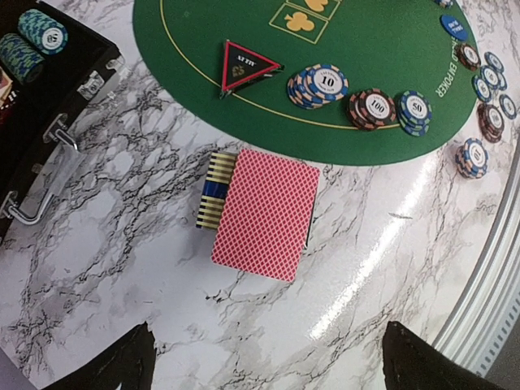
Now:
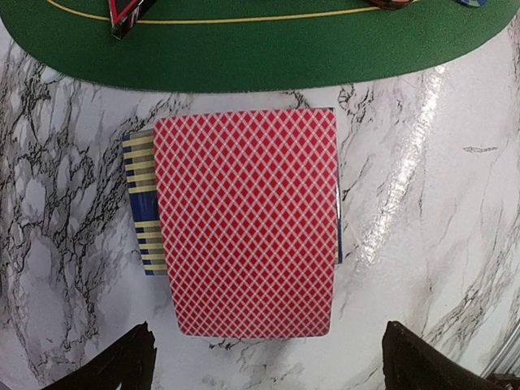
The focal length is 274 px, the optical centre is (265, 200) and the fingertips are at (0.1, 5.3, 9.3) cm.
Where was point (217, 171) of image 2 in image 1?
[260, 182]
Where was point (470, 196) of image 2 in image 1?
[390, 242]
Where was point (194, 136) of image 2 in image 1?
[257, 161]
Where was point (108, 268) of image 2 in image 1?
[159, 224]
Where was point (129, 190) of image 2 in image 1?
[207, 178]
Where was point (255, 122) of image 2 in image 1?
[286, 164]
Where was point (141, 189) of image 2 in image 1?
[214, 179]
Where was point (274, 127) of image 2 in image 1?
[293, 168]
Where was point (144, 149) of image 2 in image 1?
[223, 160]
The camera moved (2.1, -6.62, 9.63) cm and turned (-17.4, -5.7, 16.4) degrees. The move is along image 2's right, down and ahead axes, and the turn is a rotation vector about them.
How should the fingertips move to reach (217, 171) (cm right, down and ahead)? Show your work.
Same point in image 1: (260, 182)
Lens distortion: small
Without the rotation = (260, 182) rotated by (17.4, 5.7, -16.4) degrees = (270, 93)
Disparity in y = 93 - 171 = -78 px
Pixels from centre = 93 - 200 = -107 px
Depth = (focal length * move down - pixels from centre * move ahead) / disparity = (274 * (-6.62) - (-107) * 9.63) / (-78) = (-1813.88 - (-1030.41)) / (-78) = -783.47 / (-78) = 10.0 cm
Right of the camera = (x - centre x) * depth / focal length = (217 - 265) * 10.0 / 274 = -1.8 cm
Down from the camera = (y - centre y) * depth / focal length = (171 - 200) * 10.0 / 274 = -1.1 cm
From the fingertips = (right, down, depth) - fingertips = (-1.8, -1.1, 10.0) - (0.1, 5.3, 9.3) = (-1.9, -6.4, 0.7) cm
Would closing now pinch that exact spot? no
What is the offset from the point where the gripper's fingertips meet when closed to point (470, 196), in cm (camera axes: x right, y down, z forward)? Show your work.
Same point in image 1: (390, 242)
Lens distortion: significant, but it mostly cancels in the depth
Without the rotation = (390, 242) rotated by (17.4, 5.7, -16.4) degrees = (422, 115)
Disparity in y = 115 - 196 = -81 px
Pixels from centre = 115 - 200 = -85 px
Depth = (focal length * move down - pixels from centre * move ahead) / disparity = (274 * (-6.62) - (-85) * 9.63) / (-81) = (-1813.88 - (-818.55)) / (-81) = -995.33 / (-81) = 12.3 cm
Right of the camera ≈ 11.4 cm
Down from the camera ≈ -0.2 cm
From the fingertips = (right, down, depth) - fingertips = (11.4, -0.2, 12.3) - (0.1, 5.3, 9.3) = (11.3, -5.5, 3.0) cm
Would closing now pinch that exact spot? no
